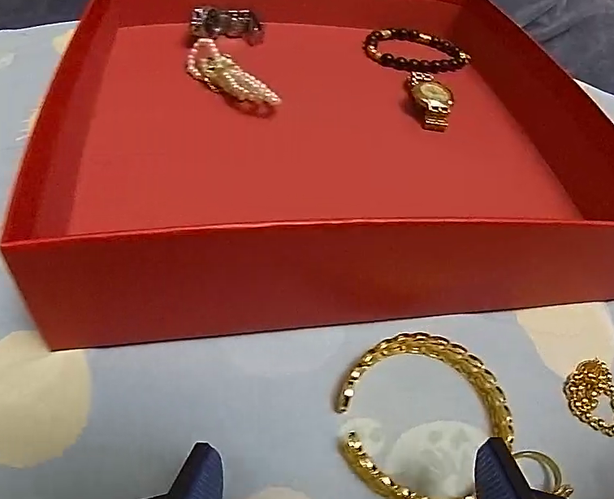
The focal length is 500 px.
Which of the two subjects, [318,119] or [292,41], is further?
[292,41]

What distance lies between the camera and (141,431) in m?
0.133

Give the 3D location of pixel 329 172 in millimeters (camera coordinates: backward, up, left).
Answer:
(-218, 34, -9)

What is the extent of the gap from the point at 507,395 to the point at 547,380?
2.0cm

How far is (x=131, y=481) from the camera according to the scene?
0.123 metres

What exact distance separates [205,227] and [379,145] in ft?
0.459

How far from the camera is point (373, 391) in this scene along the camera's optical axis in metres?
0.152

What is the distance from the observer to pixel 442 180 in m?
0.228

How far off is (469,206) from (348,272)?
10.1 centimetres

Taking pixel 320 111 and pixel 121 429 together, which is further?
pixel 320 111

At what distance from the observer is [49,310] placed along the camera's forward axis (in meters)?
0.128

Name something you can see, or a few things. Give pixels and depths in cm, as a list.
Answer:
- pearls (234, 78): 24.2 cm
- red box (348, 267): 14.2 cm

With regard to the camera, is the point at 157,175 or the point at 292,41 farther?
the point at 292,41

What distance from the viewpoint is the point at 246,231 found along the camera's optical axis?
4.81 inches

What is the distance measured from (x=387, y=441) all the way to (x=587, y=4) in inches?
34.56

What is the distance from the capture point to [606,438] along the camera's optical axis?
151mm

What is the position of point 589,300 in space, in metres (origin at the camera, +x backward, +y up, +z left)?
(-0.190, -0.018, -0.120)

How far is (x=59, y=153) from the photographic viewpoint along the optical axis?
0.550 ft
